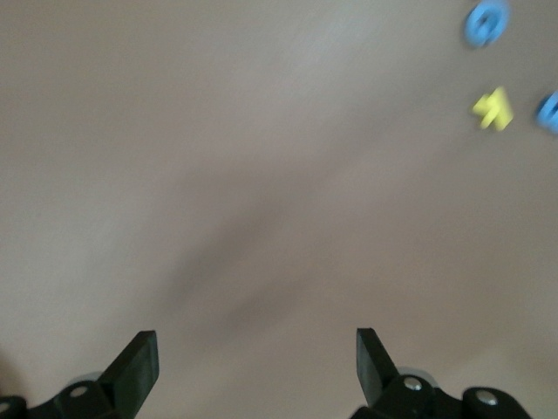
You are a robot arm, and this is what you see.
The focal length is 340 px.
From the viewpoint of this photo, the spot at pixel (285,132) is 31.0 cm away.
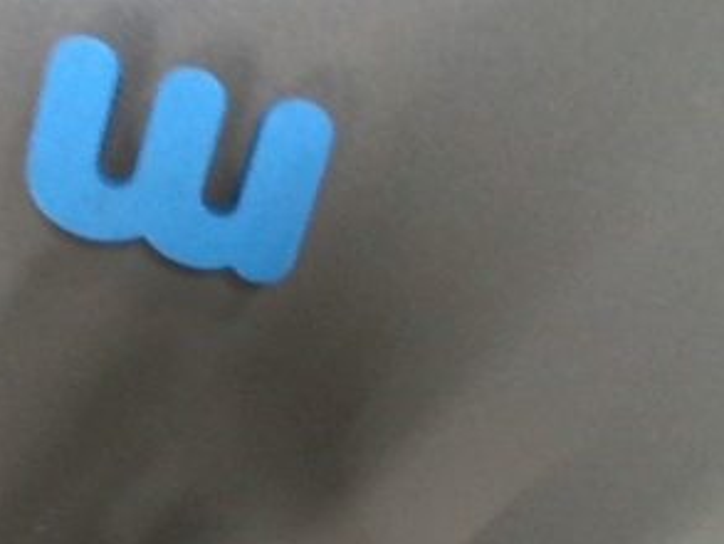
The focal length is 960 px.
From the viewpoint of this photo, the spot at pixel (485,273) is 14.0 cm away.
